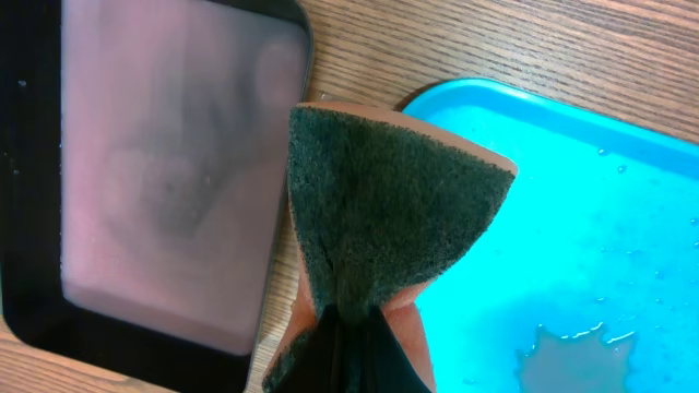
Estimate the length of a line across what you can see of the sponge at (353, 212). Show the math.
Real size ≈ 5.1 cm
Endpoints: (289, 197), (473, 242)
Size in the image = √((473 − 289)² + (242 − 197)²) = 189 px
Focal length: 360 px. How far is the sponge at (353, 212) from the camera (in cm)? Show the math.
Depth = focal length × real size / size in the image = 360 × 5.1 / 189 = 9.7 cm
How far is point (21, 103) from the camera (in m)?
0.23
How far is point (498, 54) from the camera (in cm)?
20.8
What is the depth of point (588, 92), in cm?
20.6
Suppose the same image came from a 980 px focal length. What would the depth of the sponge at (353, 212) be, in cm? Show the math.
Depth = focal length × real size / size in the image = 980 × 5.1 / 189 = 26.4 cm
